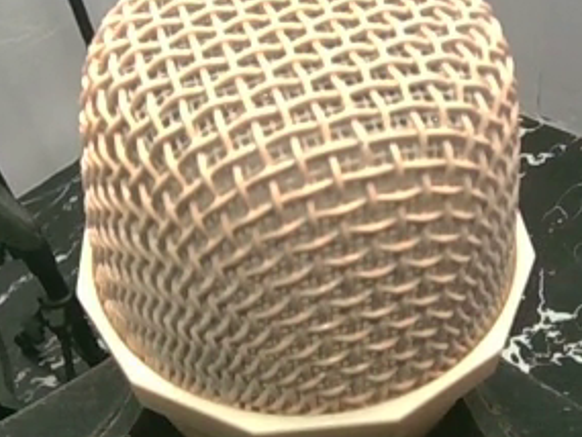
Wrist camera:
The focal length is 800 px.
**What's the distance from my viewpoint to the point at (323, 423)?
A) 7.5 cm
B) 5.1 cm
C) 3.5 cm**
A)

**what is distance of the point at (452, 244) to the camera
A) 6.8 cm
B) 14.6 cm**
A)

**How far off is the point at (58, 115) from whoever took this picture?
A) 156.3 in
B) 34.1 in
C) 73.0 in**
B)

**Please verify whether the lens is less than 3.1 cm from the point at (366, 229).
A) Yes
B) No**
B)

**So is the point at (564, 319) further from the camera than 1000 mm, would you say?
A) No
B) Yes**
A)

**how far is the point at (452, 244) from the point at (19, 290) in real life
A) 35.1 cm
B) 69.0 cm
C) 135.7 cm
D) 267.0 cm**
B)

